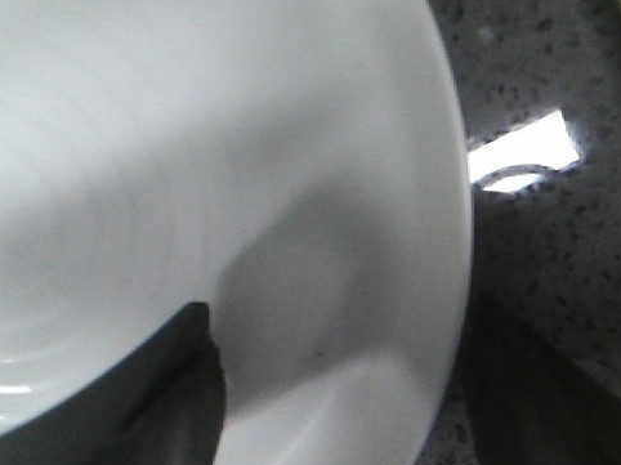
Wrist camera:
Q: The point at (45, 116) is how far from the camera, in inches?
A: 4.7 inches
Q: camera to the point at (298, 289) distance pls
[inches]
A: 4.8 inches
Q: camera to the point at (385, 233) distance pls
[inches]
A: 4.7 inches
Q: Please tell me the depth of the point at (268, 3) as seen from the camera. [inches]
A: 4.4 inches
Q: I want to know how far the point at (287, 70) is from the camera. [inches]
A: 4.5 inches
